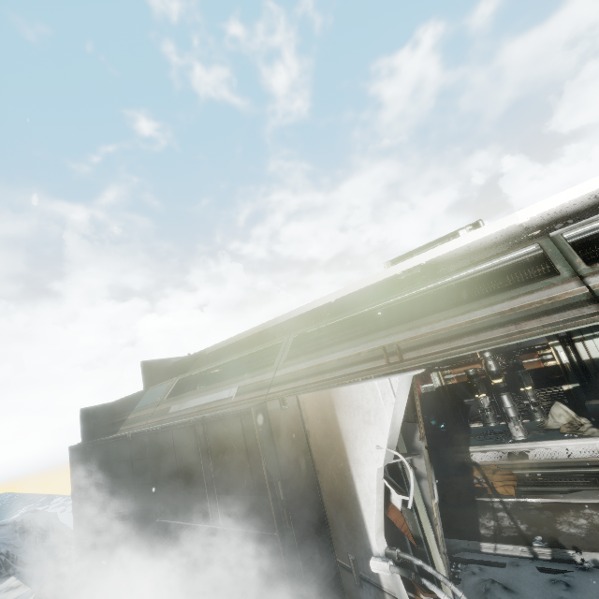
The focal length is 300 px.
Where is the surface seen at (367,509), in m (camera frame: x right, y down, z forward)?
(0.57, 1.76, 2.51)

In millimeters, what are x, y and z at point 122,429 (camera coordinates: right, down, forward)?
(-4067, 2972, 6867)

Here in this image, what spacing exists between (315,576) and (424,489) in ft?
5.96

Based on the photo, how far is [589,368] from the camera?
26.5 ft

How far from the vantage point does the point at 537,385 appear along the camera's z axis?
8.86 m

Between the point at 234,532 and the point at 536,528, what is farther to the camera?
the point at 536,528

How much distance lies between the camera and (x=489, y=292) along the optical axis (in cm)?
715

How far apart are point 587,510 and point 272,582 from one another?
5.42 m

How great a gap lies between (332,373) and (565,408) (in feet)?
26.1

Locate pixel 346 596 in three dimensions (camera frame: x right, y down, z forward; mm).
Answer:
(447, 2812, 2834)

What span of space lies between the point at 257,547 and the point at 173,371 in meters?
7.23

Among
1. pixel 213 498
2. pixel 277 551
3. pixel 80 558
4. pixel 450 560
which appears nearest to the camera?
pixel 277 551

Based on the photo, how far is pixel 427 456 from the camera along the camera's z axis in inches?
118

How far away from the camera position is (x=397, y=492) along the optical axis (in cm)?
221

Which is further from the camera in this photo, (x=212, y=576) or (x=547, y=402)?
(x=547, y=402)

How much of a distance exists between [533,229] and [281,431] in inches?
180

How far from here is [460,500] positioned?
20.7 feet

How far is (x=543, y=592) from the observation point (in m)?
3.73

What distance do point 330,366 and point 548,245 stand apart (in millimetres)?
2626

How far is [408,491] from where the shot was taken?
2783 mm

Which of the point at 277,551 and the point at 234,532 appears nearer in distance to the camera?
the point at 277,551

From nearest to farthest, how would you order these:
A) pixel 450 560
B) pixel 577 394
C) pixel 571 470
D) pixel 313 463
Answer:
pixel 313 463 → pixel 450 560 → pixel 571 470 → pixel 577 394

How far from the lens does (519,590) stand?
3.85 meters
